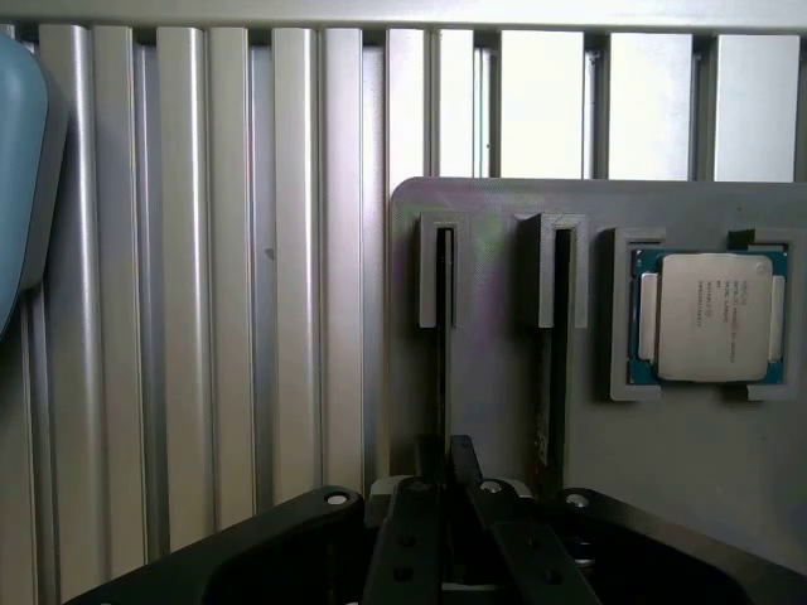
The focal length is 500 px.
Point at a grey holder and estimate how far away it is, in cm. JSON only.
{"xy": [492, 403], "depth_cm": 17.6}
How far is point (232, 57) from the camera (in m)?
0.18
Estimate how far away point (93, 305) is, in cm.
17.8
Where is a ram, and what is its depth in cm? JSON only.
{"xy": [444, 330], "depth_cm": 15.8}
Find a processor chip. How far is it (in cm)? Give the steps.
Position in the image: (710, 315)
Edge pixels: (712, 383), (716, 254)
Apparent size = √((716 - 712)² + (383 - 254)²) = 129 px
Real size ≈ 4.2 cm
Depth = focal length × real size / apparent size = 500 × 4.2 / 129 = 16.3 cm
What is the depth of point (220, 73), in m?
0.18
